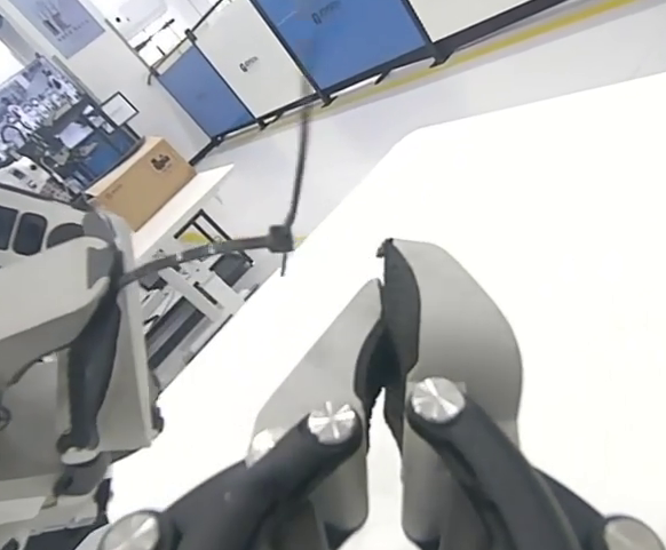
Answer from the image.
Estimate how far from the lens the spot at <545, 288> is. 33.3 cm
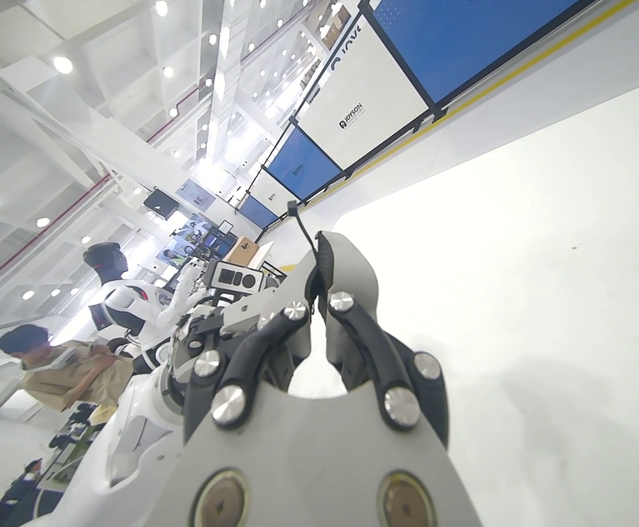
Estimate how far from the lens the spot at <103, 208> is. 520.8 cm
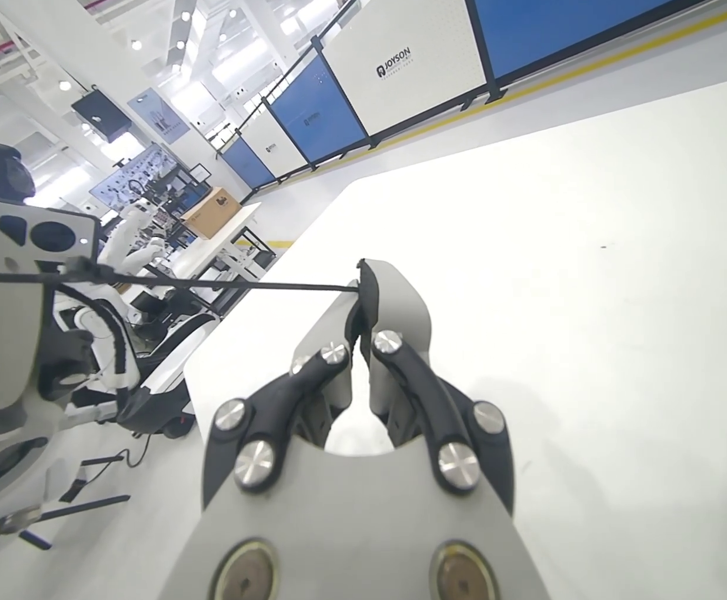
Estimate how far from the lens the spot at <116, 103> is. 365.0 cm
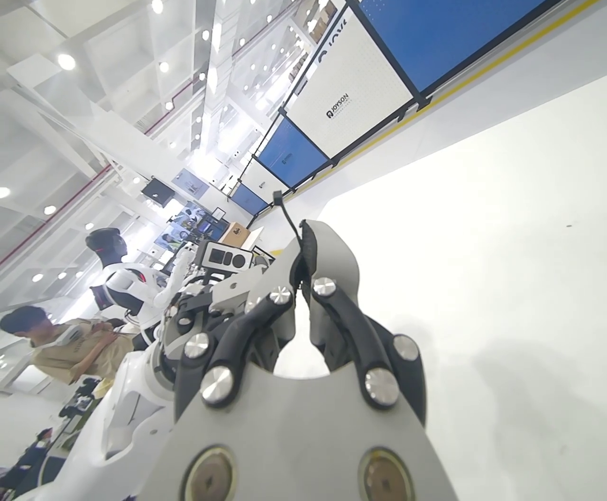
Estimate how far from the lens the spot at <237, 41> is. 526.3 cm
